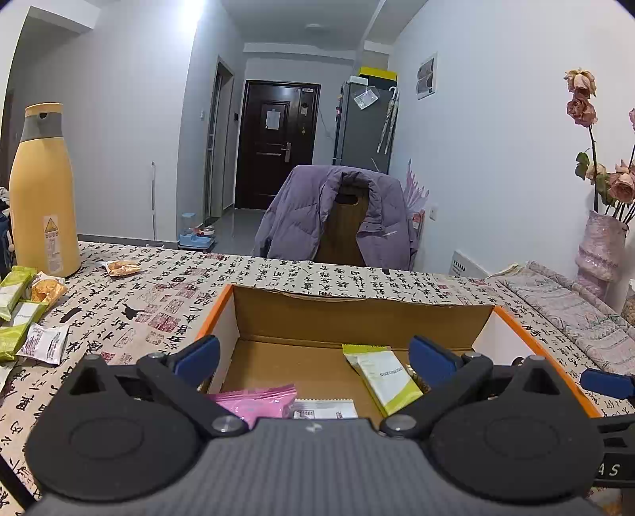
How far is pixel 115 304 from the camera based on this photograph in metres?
0.345

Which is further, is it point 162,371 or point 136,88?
point 136,88

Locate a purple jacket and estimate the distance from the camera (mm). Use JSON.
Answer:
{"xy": [296, 215], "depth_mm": 1085}

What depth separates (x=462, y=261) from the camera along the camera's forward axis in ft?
4.551

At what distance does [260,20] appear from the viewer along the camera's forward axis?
273.2 cm

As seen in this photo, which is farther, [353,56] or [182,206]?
[353,56]

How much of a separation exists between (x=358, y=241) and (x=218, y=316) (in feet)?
2.953

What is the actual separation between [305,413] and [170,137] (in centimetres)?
267.7

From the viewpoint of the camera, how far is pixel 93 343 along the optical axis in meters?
0.263

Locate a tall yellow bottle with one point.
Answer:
[42, 191]

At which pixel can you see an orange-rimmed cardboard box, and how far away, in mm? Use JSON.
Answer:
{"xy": [357, 318], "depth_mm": 323}

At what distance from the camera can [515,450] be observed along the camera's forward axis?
0.041 metres

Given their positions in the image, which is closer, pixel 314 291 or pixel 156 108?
pixel 314 291

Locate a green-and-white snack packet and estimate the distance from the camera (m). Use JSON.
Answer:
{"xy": [387, 379], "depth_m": 0.261}

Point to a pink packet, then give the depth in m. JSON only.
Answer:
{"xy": [258, 399], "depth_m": 0.186}

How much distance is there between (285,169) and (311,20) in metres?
2.341

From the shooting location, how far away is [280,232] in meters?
1.103

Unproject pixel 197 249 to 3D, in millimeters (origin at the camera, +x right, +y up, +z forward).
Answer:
(-1085, 137, 2589)

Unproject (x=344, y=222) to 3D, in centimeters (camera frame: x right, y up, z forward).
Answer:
(11.1, 16.3, 112.5)

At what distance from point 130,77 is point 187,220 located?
1581 mm

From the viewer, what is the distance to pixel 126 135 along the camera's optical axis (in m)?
2.143

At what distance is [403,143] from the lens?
243.4 cm
